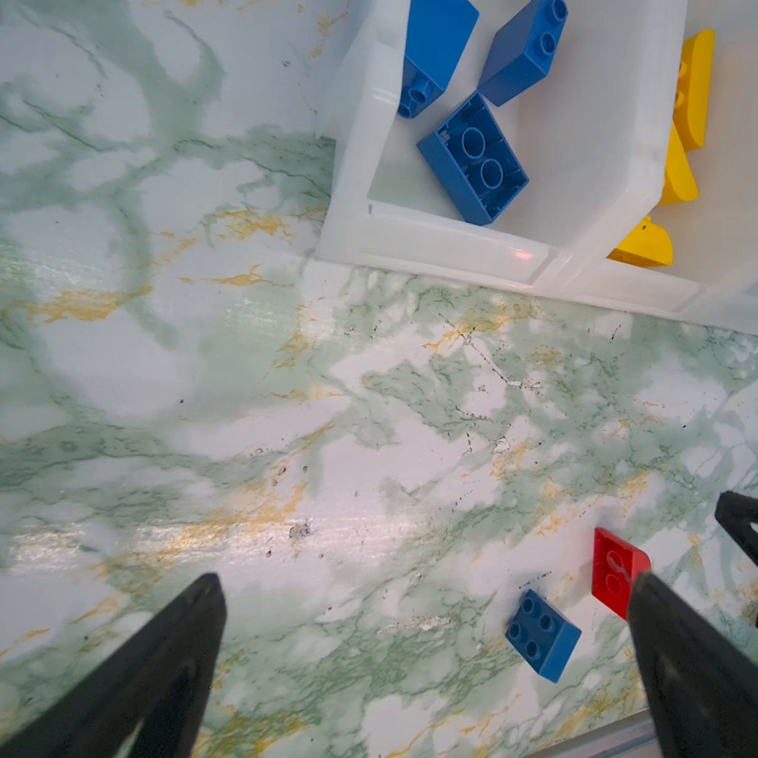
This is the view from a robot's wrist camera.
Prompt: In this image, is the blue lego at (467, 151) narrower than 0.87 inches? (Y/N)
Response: N.

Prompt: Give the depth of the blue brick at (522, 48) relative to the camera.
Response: Approximately 7.5 inches.

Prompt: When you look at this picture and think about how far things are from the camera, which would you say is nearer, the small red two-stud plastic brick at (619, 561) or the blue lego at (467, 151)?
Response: The blue lego.

